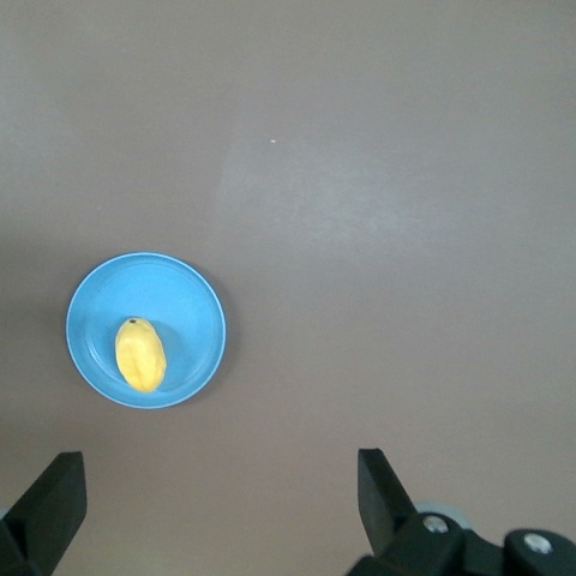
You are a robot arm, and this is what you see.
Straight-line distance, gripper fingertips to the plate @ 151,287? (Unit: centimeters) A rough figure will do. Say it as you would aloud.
Forty-four centimetres.

